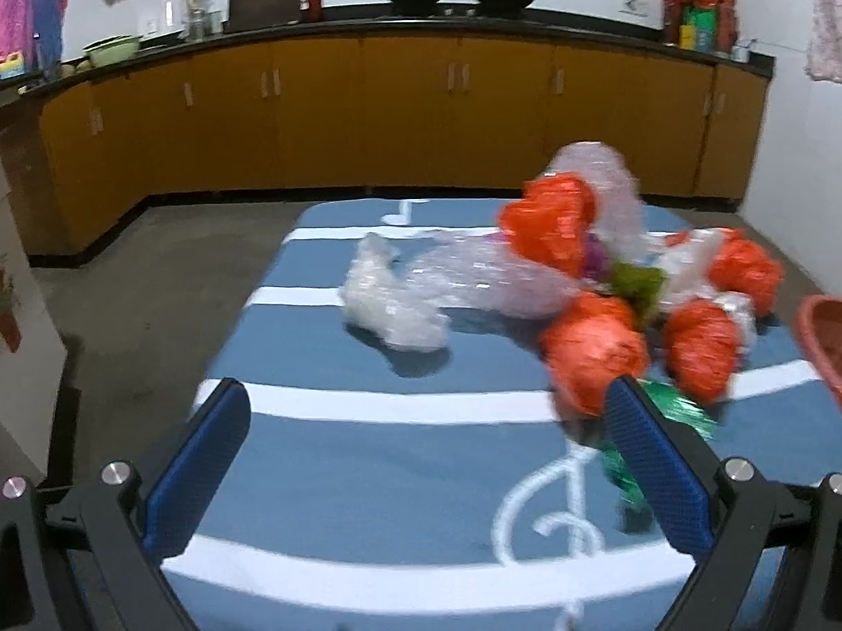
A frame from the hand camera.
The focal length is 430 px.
1. Give me the width of the orange-red plastic bag seen at (545,226), please. Use mm. Just the number.
68
2. Work out how far the cloth seen at (406,529) is from the camera's viewpoint. Use mm. Just the number.
203
3. Depth to the orange-red plastic bag seen at (545,226), please. Use mm. Just the number.
303
